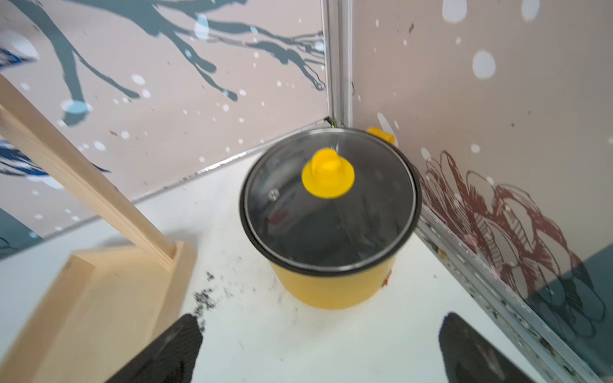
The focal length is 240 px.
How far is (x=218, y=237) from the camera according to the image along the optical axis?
1.205ft

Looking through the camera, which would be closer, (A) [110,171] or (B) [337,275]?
(B) [337,275]

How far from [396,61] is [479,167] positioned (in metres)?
0.167

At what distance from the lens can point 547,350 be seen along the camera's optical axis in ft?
0.864

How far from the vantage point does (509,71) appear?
197 mm

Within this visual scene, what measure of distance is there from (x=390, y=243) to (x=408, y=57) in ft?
0.759

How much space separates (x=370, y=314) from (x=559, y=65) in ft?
0.875

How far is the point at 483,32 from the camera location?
0.204 metres

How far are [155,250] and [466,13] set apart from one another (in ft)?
1.293

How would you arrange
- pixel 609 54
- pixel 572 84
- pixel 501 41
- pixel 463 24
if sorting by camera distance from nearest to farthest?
pixel 609 54 → pixel 572 84 → pixel 501 41 → pixel 463 24

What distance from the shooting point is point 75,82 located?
34.0 cm

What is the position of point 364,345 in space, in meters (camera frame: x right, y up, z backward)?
(0.063, -0.153, -0.260)

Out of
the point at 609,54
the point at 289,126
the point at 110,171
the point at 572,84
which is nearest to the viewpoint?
the point at 609,54

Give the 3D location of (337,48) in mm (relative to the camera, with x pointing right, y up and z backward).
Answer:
(56, 238, -430)

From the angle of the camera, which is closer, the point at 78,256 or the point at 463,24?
the point at 463,24

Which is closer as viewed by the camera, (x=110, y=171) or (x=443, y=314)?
(x=443, y=314)

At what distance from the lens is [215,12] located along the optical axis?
353mm

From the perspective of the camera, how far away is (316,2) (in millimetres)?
394

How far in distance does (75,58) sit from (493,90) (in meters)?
0.487

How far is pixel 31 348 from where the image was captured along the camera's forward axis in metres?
0.288

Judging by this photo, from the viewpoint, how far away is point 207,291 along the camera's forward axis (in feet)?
1.046

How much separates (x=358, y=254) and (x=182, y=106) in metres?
0.374

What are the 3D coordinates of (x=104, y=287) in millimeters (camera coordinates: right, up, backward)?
(-265, -117, -339)
